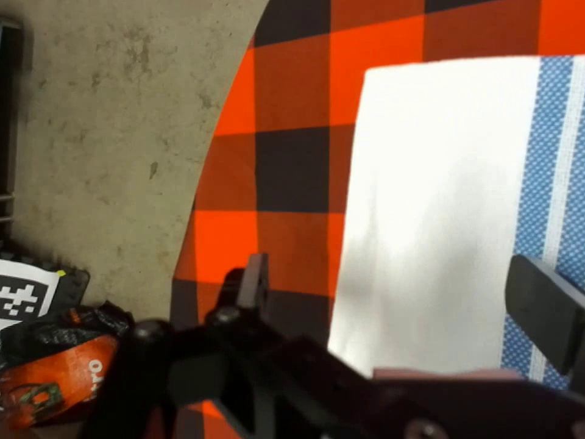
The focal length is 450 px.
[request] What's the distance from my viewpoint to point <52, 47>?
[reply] 149.2 centimeters
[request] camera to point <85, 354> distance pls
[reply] 131.3 centimeters
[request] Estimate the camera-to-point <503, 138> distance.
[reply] 16.6 centimeters
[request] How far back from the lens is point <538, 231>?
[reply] 16.4 centimeters
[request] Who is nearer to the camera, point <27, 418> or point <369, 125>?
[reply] Point <369, 125>
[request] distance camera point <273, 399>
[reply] 9.5 centimeters
